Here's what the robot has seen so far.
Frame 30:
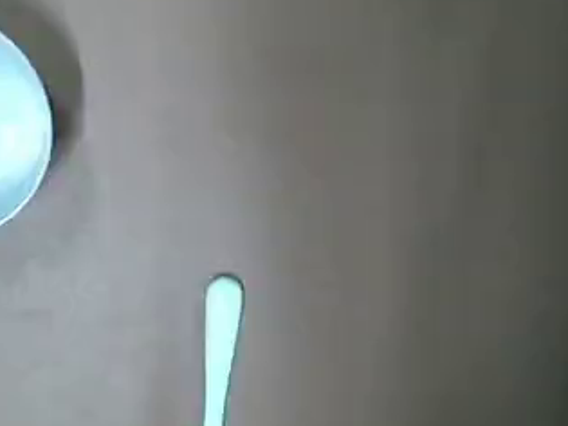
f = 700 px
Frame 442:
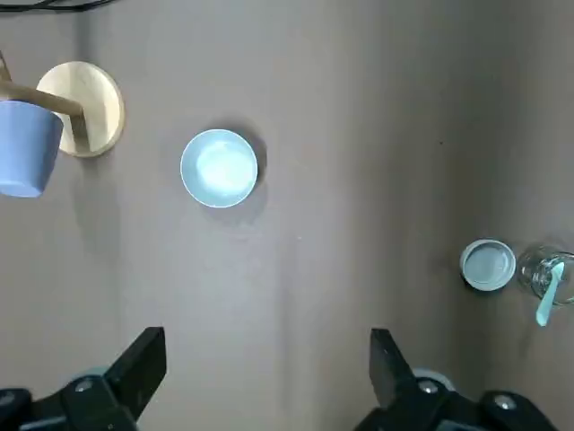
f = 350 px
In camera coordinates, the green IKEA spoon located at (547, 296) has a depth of 49.4 cm.
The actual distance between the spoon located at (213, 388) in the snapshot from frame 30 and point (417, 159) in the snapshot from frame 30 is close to 19.0 cm.
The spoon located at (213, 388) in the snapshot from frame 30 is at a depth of 44.2 cm.
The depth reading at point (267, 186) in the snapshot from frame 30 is 41.8 cm.
